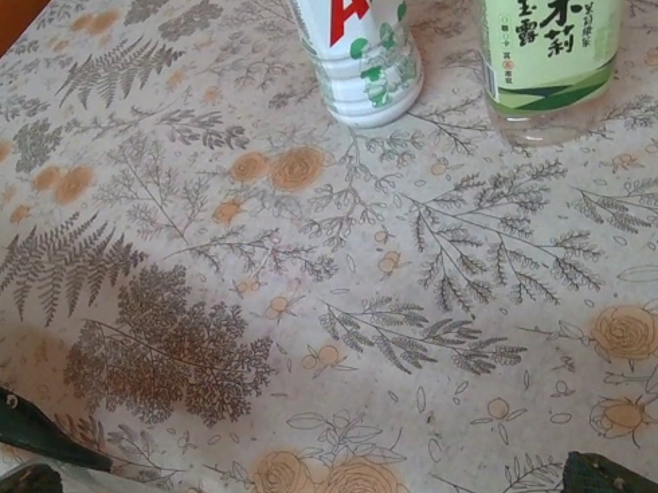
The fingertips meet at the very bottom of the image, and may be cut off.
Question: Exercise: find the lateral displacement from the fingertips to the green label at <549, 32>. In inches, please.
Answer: It comes to 4.2 in to the right.

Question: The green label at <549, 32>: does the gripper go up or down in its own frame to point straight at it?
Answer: It's up in the gripper's frame.

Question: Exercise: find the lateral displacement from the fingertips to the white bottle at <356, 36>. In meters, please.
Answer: Maybe 0.027 m to the right.

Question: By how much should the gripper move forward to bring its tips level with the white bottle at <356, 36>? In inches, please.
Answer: Approximately 9.9 in.

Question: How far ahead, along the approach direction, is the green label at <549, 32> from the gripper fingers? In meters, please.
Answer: Estimated 0.187 m.

